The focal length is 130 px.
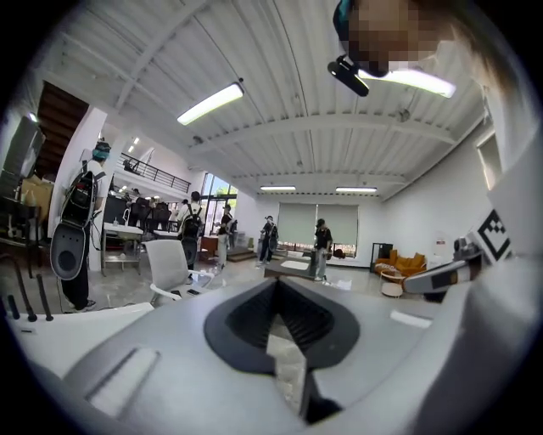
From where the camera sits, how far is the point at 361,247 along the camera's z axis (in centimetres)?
422.7

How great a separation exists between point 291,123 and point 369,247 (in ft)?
15.929

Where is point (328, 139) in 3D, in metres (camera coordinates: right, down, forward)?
(1.017, -1.428, 2.087)

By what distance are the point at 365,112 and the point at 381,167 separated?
181.6cm

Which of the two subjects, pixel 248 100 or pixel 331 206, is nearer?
pixel 248 100

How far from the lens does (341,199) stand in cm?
456.4

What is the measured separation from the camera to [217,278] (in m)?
2.360

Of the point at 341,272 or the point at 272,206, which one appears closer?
the point at 341,272

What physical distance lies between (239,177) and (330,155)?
2944 millimetres

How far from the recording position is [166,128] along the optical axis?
1.883 m

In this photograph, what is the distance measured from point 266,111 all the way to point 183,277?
241.3 centimetres

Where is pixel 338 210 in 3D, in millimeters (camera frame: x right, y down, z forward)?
(2471, -221, 4601)

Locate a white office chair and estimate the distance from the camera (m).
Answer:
(169, 263), 0.887 m

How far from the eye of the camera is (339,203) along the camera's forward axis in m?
4.579

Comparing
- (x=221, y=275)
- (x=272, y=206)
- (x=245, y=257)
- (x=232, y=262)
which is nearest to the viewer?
(x=221, y=275)

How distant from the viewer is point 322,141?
2166 mm

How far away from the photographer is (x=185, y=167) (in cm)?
483.3

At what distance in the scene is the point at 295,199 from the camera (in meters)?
5.013
